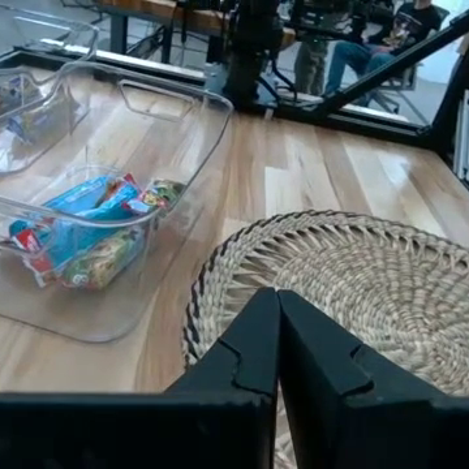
**What's the horizontal offset of the round wicker tray at (433, 305) from the tool tip in this view? (Unit: inches) No need to be exact. Use a full sentence.**
The left/right displacement of the round wicker tray at (433, 305) relative to the tool tip is 6 in to the right.

**By how much should the gripper move forward to bring its tips level with the round wicker tray at (433, 305)? (Unit: inches) No need to be exact. Use a full sentence.**
Along the gripper's pointing direction, the round wicker tray at (433, 305) lies ahead of the fingertips by 9 in.

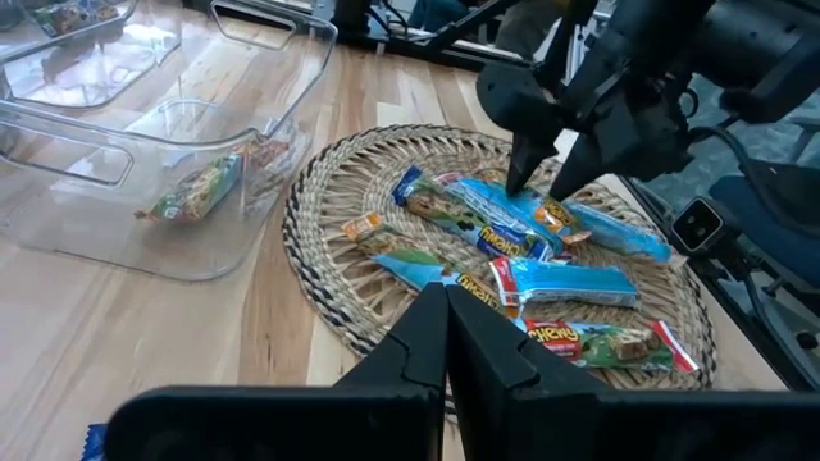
**What's the horizontal offset of the round wicker tray at (342, 186) from the tool tip in this view? (Unit: inches) No need to be exact. Use a full sentence.**
The left/right displacement of the round wicker tray at (342, 186) relative to the tool tip is 3 in to the left.

**By how much should the gripper move forward to bring its tips level with the round wicker tray at (342, 186)? (Unit: inches) No need to be exact. Use a full sentence.**
Along the gripper's pointing direction, the round wicker tray at (342, 186) lies ahead of the fingertips by 9 in.

